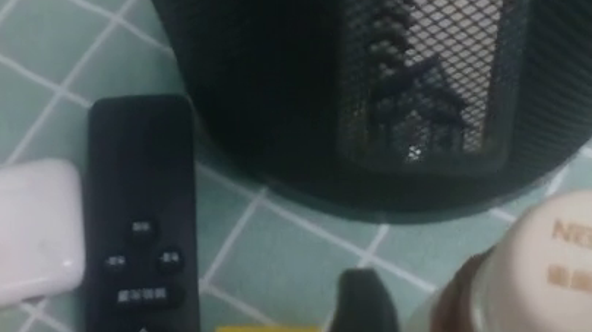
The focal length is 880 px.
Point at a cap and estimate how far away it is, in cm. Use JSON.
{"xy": [579, 265], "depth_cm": 15.6}
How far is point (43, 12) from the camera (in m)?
0.40
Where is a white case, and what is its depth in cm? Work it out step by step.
Location: (25, 230)
Edge pixels: (19, 166), (28, 299)
Size in the image = √((28 - 19)² + (299 - 166)²) = 133 px
Physical size ≈ 5.2 cm
Distance from the camera = focal length × physical size / size in the image = 880 × 5.2 / 133 = 34.4 cm
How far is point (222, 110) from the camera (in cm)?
31.3
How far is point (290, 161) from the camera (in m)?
0.31
